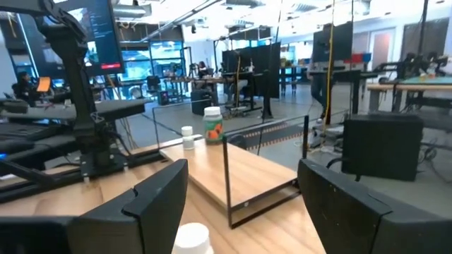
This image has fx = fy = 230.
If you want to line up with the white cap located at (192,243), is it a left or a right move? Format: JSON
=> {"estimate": "left"}
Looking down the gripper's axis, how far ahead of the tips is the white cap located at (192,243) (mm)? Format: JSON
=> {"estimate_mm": 101}
